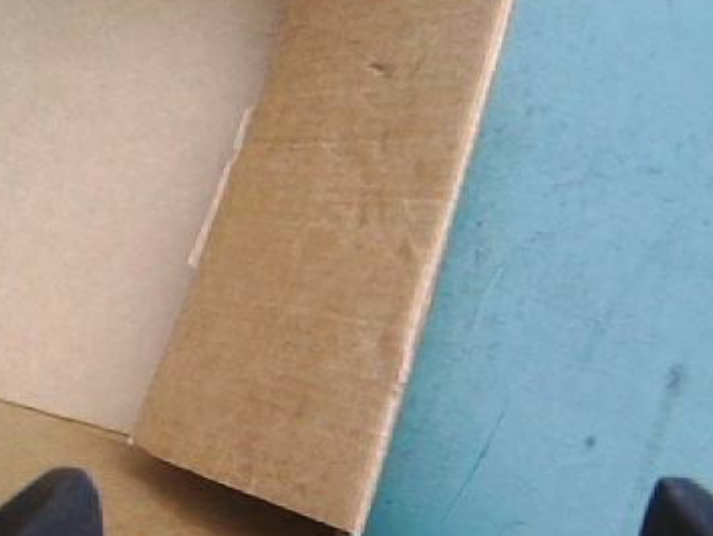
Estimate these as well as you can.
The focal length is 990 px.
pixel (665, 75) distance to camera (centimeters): 37.4
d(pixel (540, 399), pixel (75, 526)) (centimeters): 25.7
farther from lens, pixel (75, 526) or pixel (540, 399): pixel (540, 399)
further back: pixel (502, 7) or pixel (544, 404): pixel (544, 404)
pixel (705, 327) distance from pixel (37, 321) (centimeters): 23.7
